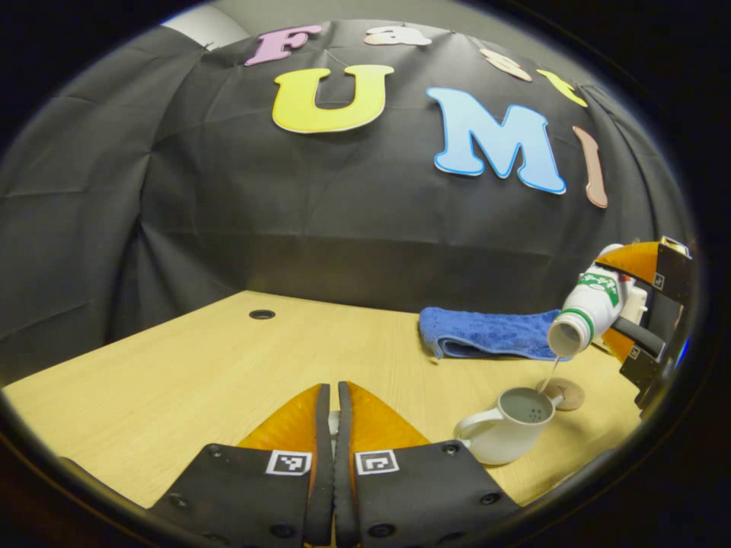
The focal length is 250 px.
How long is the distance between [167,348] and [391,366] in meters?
0.35

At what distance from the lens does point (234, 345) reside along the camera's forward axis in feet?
1.10

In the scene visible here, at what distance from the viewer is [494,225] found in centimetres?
52.5

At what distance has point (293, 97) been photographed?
1.636 feet

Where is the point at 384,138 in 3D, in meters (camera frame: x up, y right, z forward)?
(0.383, 0.060, 0.519)

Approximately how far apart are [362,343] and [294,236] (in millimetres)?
346

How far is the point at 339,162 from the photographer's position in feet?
1.76

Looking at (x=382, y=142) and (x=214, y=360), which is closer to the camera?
(x=214, y=360)

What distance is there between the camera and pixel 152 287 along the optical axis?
0.56 metres

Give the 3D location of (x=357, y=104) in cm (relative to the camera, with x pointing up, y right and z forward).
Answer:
(51.3, 0.1, 49.6)

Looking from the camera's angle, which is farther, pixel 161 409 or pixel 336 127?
pixel 336 127

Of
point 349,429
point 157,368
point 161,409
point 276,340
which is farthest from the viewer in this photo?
point 276,340

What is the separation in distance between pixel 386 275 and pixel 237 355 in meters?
0.40

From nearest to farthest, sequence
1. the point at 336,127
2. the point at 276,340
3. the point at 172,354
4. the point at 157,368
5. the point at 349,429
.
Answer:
the point at 349,429 → the point at 157,368 → the point at 172,354 → the point at 276,340 → the point at 336,127

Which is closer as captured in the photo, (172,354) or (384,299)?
(172,354)

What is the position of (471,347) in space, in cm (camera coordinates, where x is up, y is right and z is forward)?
(-14.3, 19.1, 38.0)

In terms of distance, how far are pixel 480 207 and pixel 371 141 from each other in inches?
12.78

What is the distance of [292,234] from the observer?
1.902 ft

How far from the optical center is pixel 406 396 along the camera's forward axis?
265 millimetres

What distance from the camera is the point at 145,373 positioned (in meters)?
0.19

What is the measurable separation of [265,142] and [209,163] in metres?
0.19

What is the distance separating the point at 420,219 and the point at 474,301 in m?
0.27

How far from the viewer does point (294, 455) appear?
2.27 inches
